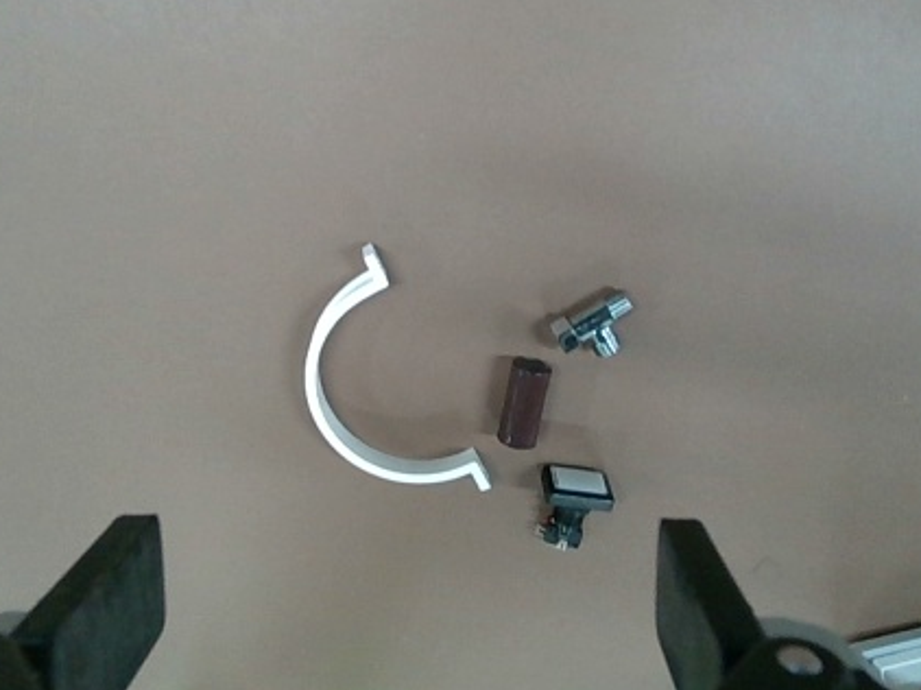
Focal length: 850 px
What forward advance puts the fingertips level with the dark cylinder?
431mm or so.

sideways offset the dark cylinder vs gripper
That's 58mm to the right.

